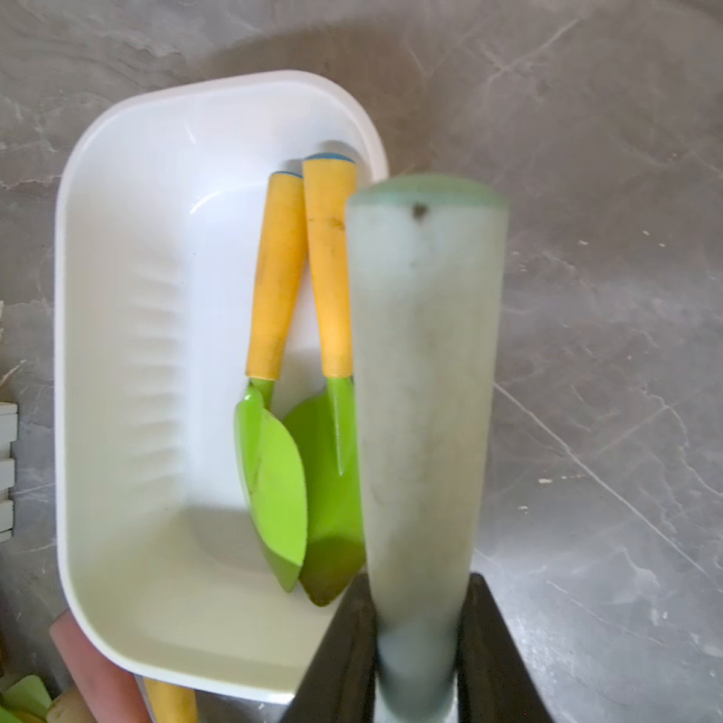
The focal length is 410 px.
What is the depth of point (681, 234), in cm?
19.6
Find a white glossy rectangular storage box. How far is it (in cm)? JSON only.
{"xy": [178, 600], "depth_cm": 22.0}
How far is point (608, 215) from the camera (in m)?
0.20
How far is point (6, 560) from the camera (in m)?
0.29
